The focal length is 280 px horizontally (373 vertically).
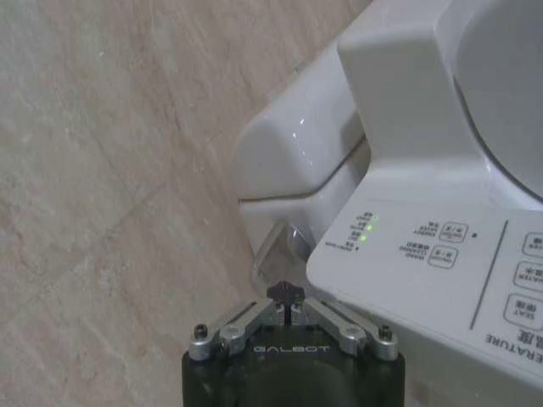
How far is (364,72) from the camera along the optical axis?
0.652 ft

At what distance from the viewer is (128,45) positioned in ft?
1.13

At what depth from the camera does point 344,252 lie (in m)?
0.19

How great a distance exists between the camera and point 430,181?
7.50 inches

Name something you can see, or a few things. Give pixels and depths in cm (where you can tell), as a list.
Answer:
- side control panel (459, 271): 13.9 cm
- chrome fitting (293, 242)

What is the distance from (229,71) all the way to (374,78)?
10.66 inches

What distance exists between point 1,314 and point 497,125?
17.13 inches

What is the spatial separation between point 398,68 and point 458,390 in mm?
143

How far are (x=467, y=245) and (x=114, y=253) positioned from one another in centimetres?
34.7

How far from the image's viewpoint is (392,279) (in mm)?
156

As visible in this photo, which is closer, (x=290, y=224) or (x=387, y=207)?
(x=387, y=207)

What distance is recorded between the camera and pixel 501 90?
14.9 cm

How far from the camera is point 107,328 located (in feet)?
1.05

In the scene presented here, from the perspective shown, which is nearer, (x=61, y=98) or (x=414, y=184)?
(x=414, y=184)

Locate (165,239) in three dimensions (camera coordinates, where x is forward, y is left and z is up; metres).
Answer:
(0.357, 0.143, -0.030)

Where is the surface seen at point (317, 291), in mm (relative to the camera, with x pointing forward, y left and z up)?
(185, -29, -41)

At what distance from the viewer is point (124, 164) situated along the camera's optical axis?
0.34m

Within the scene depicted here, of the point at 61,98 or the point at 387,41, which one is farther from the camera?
the point at 61,98
